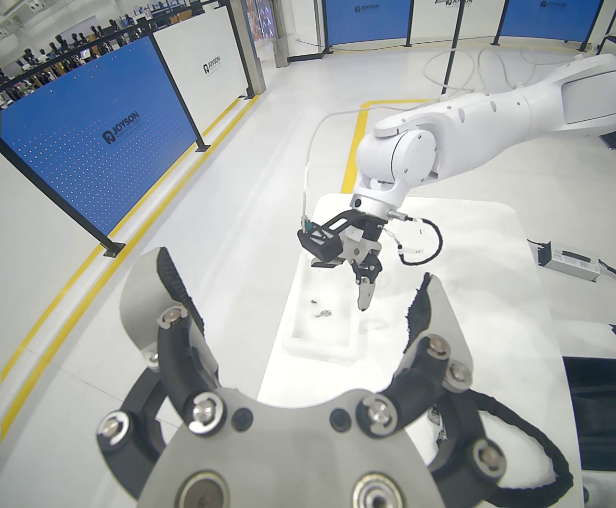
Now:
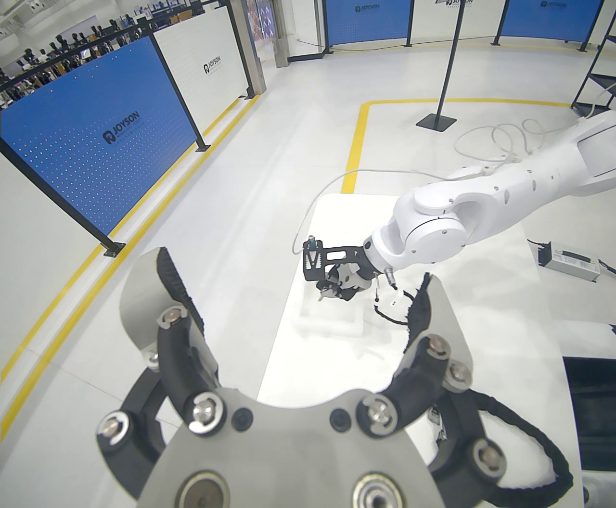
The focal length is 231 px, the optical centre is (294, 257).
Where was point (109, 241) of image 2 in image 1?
[109, 241]
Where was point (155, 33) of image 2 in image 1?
[154, 34]
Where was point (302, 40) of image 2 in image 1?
[302, 40]
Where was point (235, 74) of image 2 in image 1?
[235, 74]
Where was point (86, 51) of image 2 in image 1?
[86, 51]
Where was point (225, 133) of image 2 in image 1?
[225, 133]
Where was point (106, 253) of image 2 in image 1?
[105, 253]
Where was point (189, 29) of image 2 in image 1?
[189, 29]
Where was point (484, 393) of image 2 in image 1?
[484, 393]
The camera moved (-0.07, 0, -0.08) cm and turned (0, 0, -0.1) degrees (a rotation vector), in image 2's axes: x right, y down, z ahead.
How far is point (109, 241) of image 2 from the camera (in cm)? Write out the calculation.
In image 1: (109, 241)
Lens distortion: too large to triangulate
Depth ≈ 176.5 cm
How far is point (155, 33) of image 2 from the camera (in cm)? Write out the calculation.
In image 1: (154, 34)
Lens distortion: too large to triangulate
Depth ≈ 182.2 cm
